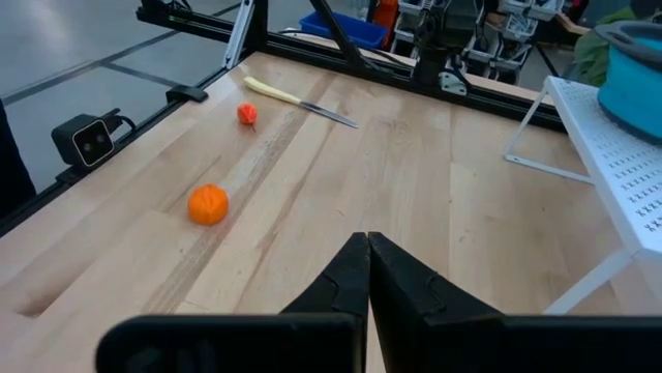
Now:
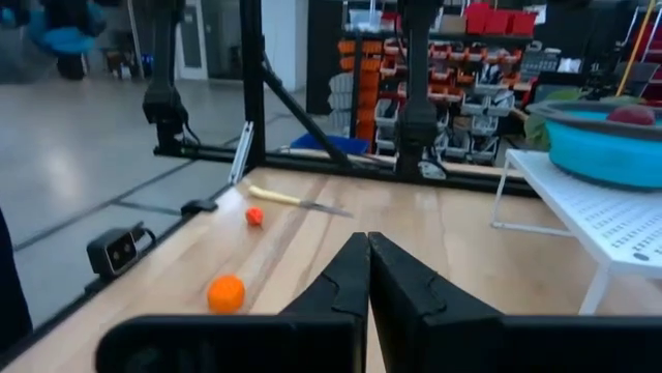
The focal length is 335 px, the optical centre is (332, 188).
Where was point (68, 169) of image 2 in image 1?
[50, 16]
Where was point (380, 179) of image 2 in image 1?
[392, 86]
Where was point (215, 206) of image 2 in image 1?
[205, 96]
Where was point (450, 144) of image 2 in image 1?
[476, 46]
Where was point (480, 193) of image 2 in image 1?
[500, 117]
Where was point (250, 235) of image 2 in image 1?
[241, 136]
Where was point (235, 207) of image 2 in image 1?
[227, 99]
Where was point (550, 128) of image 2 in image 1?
[613, 60]
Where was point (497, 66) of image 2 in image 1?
out of view
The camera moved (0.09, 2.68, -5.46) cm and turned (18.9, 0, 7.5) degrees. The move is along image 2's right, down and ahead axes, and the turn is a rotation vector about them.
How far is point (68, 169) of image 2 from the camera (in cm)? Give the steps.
Same point in image 1: (50, 16)
Lens distortion: small
Corrected for the turn = (50, 16) rotated by (-18.9, 0, -7.5) degrees = (63, 173)
Parallax in x = 63 - 68 = -5 px, too small to triangulate
Depth by eye ~ 290.7 cm
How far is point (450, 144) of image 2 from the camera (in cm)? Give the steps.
Same point in image 1: (476, 46)
Lens distortion: small
Corrected for the turn = (476, 46) rotated by (-18.9, 0, -7.5) degrees = (453, 148)
Parallax in y = 148 - 144 = 4 px, too small to triangulate
Depth by eye ~ 229.6 cm
